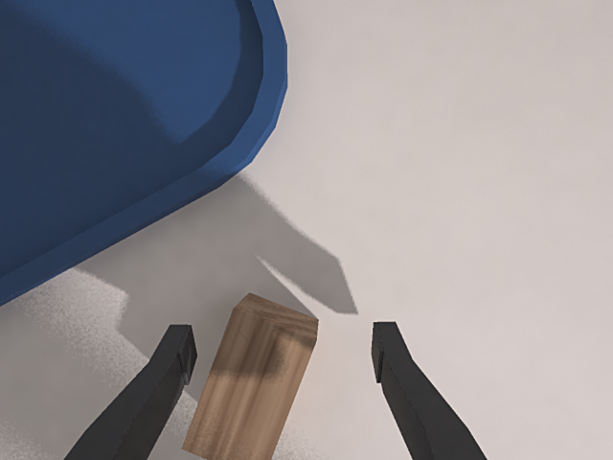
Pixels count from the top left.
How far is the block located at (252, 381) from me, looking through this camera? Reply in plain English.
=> The range from the camera to the block located at (252, 381) is 0.139 metres.
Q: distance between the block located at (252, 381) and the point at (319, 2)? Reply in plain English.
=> The distance separating the block located at (252, 381) and the point at (319, 2) is roughly 0.144 metres.
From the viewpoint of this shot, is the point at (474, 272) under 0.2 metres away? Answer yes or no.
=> yes
